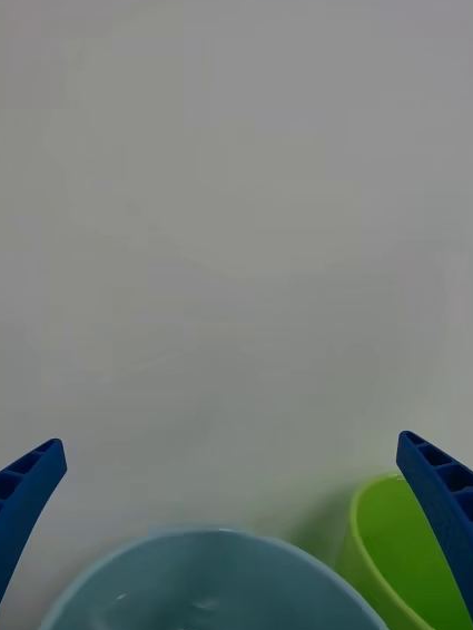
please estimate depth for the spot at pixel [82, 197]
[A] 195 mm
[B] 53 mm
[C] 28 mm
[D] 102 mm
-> [A]
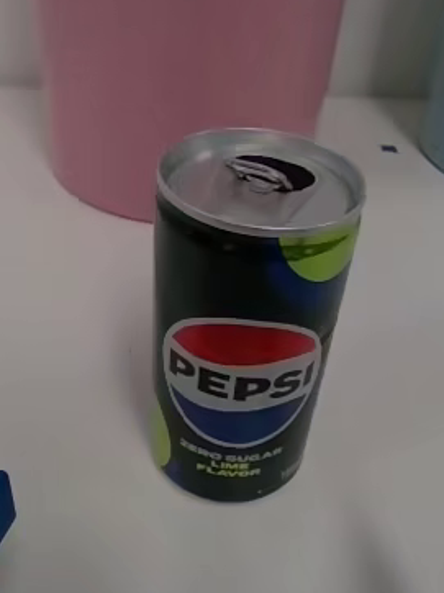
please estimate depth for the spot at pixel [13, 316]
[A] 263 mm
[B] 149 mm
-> [A]
